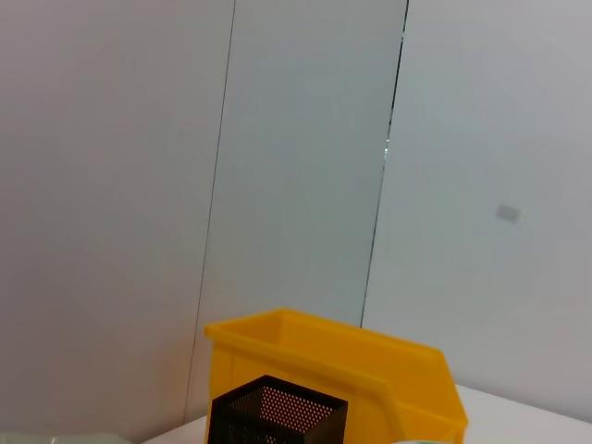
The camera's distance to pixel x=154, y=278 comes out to 52.9 centimeters.
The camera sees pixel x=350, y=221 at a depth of 84.9 centimeters.
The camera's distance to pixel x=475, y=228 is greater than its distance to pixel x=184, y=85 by 32.3 centimeters.
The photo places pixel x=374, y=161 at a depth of 88.9 centimeters.
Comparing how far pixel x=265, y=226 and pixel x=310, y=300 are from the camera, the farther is pixel x=310, y=300.
